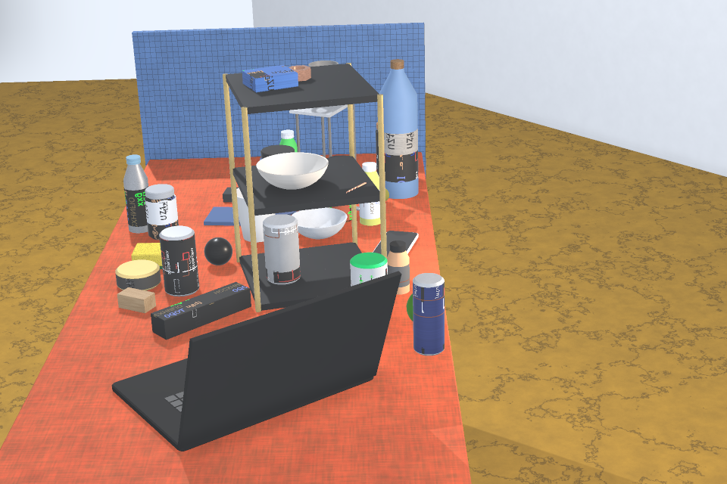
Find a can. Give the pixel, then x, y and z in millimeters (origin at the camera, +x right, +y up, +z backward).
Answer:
(138,274), at (-431, -63, -2285)

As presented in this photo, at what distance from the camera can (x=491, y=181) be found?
201.06 inches

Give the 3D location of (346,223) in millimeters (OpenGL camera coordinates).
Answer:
(-37, 40, -2597)

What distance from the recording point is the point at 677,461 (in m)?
3.09

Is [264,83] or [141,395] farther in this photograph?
[264,83]

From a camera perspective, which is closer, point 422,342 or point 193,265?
point 422,342

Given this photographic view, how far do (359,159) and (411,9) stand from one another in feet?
11.59

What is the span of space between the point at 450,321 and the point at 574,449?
0.83 metres

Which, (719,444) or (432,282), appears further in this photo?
(719,444)

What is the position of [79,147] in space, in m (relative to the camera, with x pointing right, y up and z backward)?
(-1.365, 0.456, -5.736)

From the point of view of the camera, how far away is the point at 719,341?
12.124 ft

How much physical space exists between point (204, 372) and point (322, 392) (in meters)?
0.27

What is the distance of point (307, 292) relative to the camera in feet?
7.36

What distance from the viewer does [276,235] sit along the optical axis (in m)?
2.23

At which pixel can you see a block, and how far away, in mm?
(136, 299), 2204 mm

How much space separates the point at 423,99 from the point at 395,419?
1319 mm

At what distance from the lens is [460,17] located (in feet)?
19.99

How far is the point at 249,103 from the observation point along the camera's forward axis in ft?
6.81

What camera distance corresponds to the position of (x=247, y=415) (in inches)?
71.02
